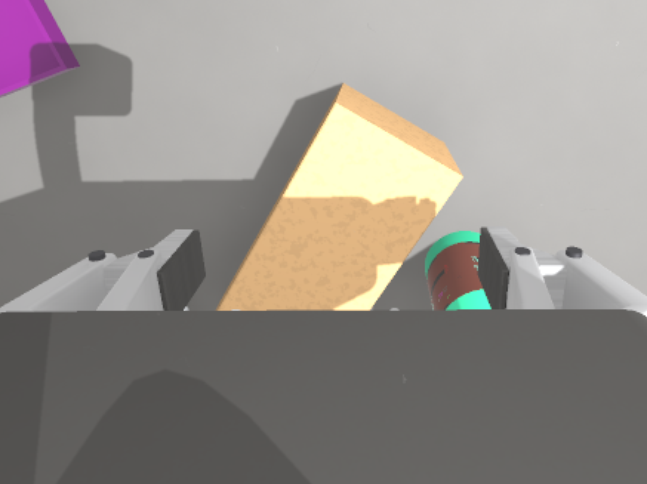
- Where's the point at 311,132 relative to the claw, left or right?
- left
- Is the point at 447,169 located at the right of the gripper, in this picture? (Y/N)
- Y
- how far do I still have to push forward to be even with the point at 311,132
Roughly is fine.
- 5 inches
